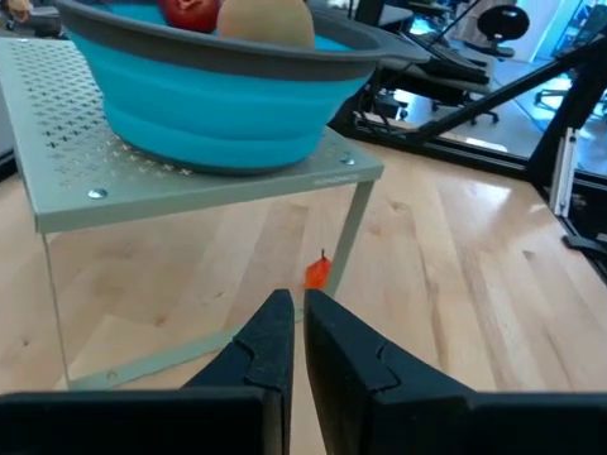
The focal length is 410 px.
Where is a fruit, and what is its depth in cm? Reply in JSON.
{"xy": [267, 20], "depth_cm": 21.0}
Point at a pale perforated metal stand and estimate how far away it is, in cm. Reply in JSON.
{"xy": [98, 185], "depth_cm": 21.4}
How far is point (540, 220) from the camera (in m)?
0.609
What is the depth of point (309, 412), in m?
0.293
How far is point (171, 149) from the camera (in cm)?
22.3
